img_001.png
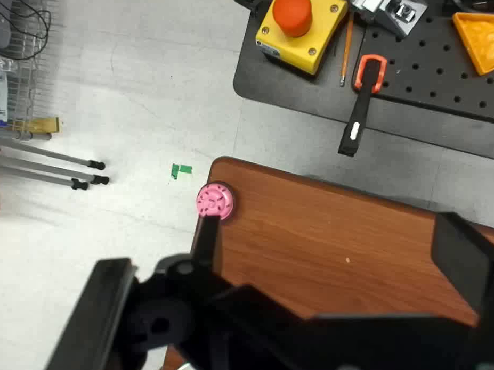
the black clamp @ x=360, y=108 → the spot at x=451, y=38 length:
13 cm.
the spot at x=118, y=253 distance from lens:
138 cm.
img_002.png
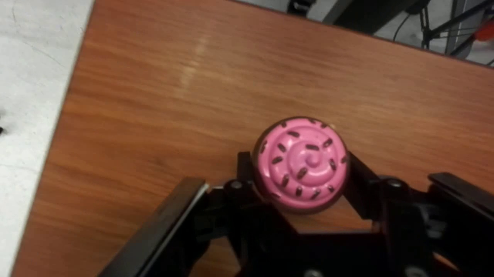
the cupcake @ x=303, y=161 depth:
13 cm.
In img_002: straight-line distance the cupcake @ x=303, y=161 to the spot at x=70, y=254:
18 cm.
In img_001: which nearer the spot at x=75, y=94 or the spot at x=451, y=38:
The spot at x=451, y=38.
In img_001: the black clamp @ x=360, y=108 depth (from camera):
42 cm.
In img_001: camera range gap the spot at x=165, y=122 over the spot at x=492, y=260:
118 cm.
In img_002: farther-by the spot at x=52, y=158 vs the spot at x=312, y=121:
7 cm.
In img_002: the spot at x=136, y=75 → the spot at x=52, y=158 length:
8 cm.
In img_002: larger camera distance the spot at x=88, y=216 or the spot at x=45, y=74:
The spot at x=45, y=74.
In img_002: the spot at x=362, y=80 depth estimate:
21 cm.
